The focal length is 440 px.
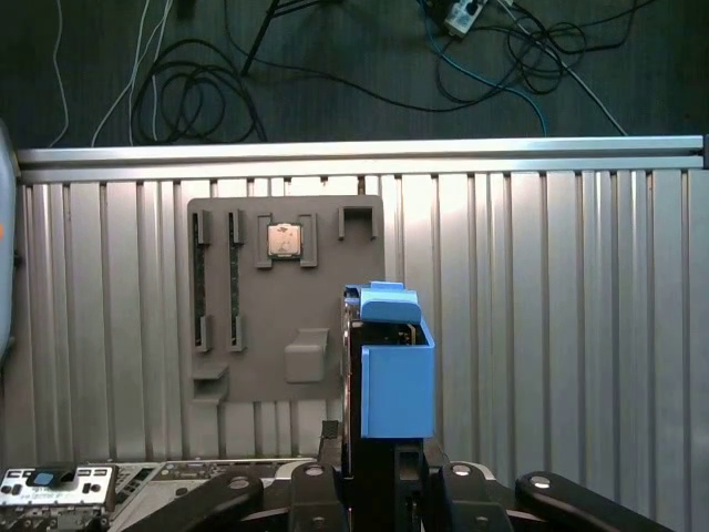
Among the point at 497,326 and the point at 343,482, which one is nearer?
the point at 343,482

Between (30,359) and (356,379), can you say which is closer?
(356,379)

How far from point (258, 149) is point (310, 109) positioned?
2.997 ft

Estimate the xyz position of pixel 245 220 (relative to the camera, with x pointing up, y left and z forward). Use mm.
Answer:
(55, 115, 461)

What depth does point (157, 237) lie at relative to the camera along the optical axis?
47.1cm

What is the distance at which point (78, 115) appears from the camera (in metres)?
1.308

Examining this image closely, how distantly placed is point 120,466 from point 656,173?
2.166 feet

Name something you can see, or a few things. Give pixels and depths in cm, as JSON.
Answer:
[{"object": "blue carrier", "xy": [396, 378], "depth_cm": 11.5}, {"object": "grey fixture tray", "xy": [284, 315], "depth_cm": 46.7}, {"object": "disk", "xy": [352, 378], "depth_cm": 12.0}]

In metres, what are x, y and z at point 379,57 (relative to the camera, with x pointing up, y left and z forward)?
(0.649, -0.075, 1.316)

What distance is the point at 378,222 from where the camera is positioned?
0.469 meters

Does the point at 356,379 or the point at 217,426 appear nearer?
the point at 356,379

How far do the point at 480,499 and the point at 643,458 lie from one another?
1.683ft

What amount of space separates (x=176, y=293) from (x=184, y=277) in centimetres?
1.9

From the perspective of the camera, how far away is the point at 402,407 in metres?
0.115

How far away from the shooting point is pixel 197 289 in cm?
44.8

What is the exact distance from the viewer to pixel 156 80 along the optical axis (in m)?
1.307

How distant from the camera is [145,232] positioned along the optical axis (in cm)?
47.0

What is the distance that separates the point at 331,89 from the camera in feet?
4.307
